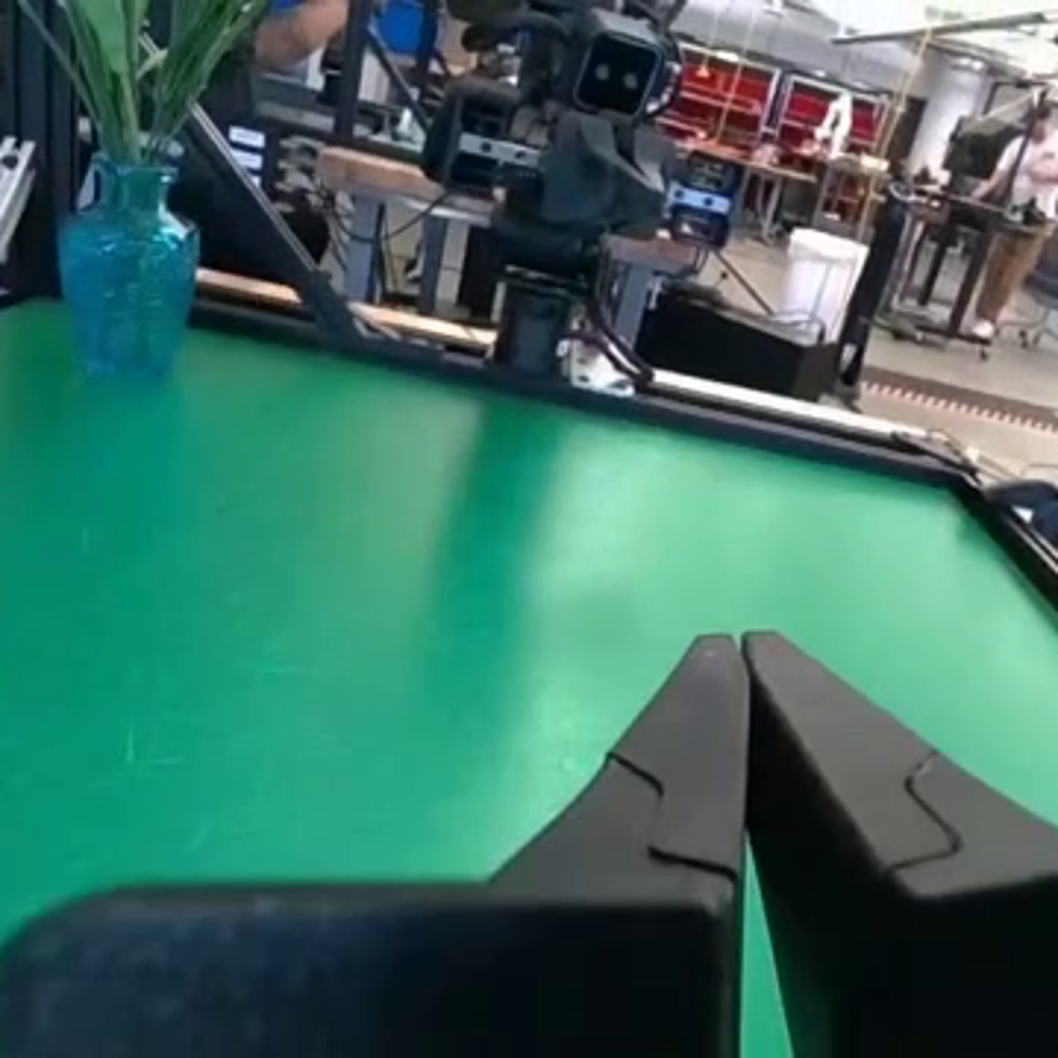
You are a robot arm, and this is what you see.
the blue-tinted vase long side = 12.4 cm
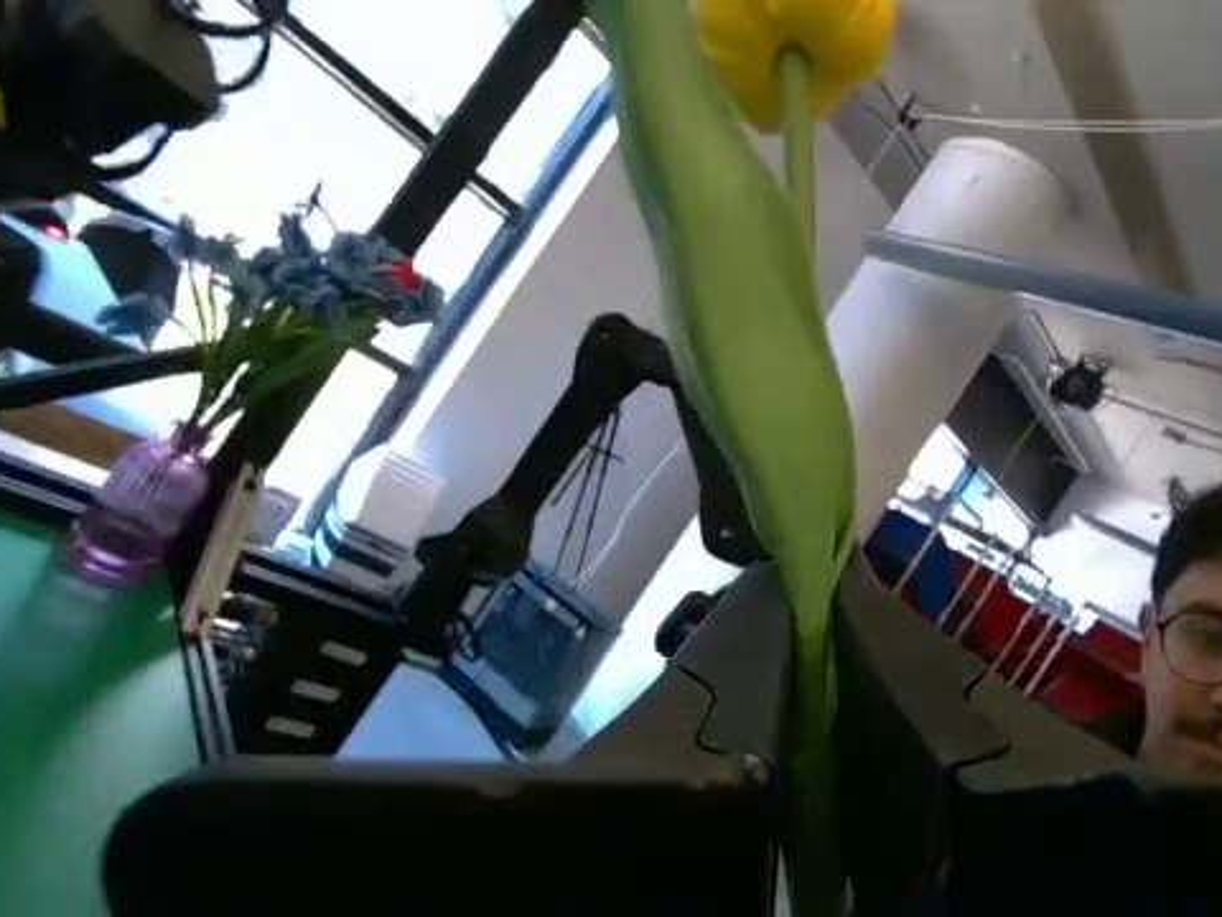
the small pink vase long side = 12.9 cm
